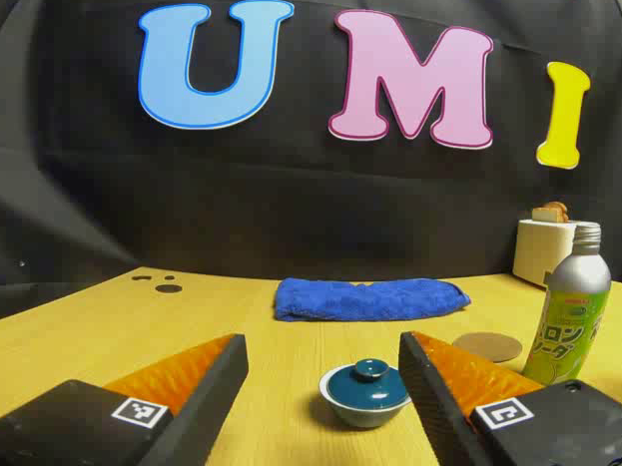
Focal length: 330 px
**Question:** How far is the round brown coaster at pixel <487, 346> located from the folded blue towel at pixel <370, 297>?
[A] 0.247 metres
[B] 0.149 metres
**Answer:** [A]

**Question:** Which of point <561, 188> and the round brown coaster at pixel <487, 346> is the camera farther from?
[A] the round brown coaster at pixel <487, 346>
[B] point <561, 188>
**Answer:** [B]

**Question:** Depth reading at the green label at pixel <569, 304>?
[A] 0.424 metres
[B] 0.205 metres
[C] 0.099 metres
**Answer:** [B]

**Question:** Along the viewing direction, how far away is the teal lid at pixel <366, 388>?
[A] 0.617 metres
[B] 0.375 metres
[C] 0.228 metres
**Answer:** [C]

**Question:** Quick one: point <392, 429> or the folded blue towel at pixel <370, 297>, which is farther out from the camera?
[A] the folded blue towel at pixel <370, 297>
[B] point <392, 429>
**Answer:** [A]

